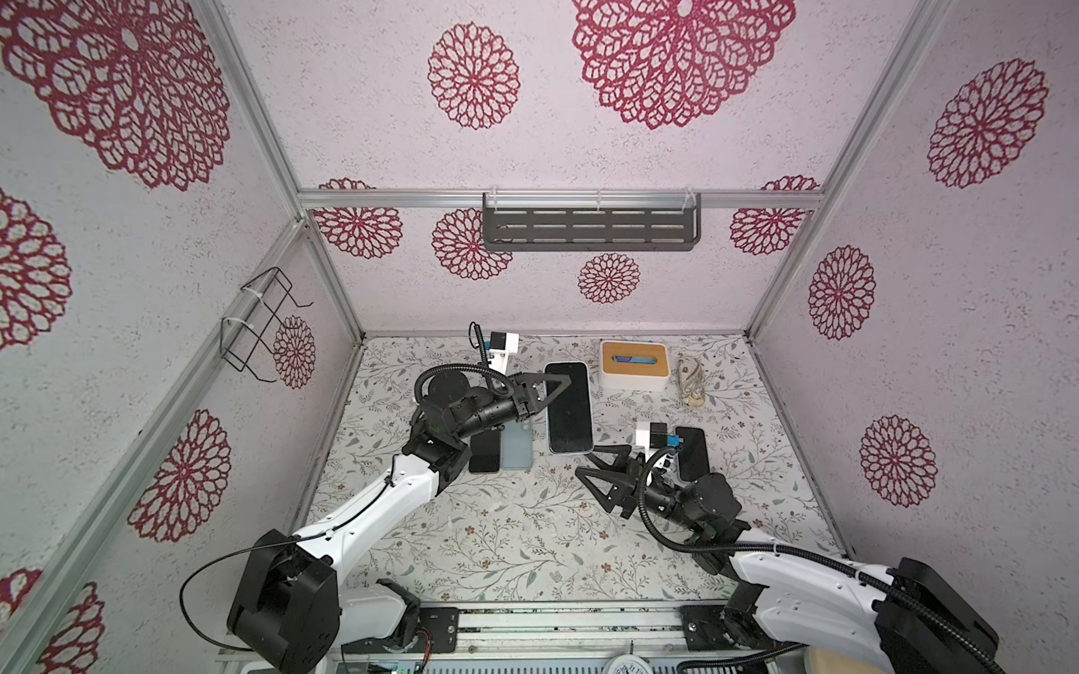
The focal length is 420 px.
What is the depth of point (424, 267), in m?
1.10
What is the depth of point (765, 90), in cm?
79.7
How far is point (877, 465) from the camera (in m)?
0.84
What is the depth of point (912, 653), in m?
0.42
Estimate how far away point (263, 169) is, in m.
0.86
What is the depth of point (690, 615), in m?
0.77
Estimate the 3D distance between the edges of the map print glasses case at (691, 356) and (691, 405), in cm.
14.7
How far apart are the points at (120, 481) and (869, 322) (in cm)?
129.1
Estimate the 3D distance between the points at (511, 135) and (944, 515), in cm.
104.8
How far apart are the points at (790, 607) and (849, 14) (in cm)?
97.0
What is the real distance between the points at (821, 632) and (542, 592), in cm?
45.1
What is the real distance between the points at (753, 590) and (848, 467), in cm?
44.1
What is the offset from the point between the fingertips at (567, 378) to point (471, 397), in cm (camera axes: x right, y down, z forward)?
-14.0, 2.5, -9.7
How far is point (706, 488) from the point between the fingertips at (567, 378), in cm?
26.1
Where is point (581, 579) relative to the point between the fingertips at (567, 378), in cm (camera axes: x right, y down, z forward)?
3.7, 39.5, 13.5
